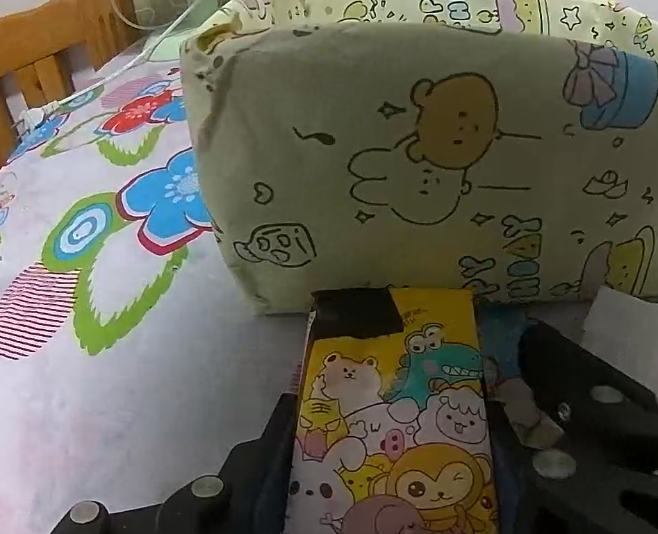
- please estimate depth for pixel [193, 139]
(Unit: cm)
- Around 9.5cm.
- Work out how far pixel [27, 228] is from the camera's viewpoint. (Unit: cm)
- Around 21.1cm.
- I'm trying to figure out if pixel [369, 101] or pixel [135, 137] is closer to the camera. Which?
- That's pixel [369, 101].
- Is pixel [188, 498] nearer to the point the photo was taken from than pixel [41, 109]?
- yes
